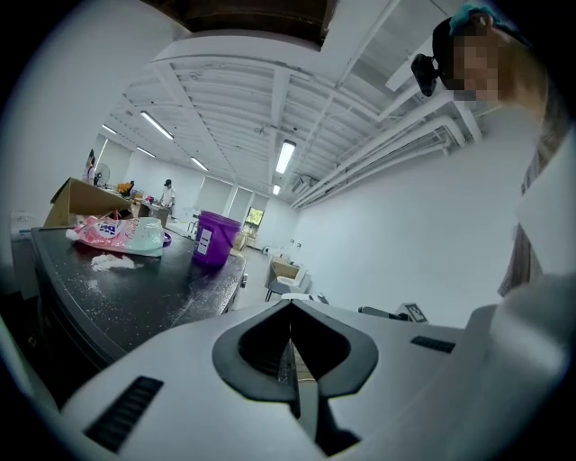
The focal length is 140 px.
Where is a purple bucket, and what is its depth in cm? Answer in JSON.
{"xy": [215, 239], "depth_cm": 41.3}
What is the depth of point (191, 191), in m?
3.93
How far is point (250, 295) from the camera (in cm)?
228.7
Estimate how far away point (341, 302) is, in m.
1.62
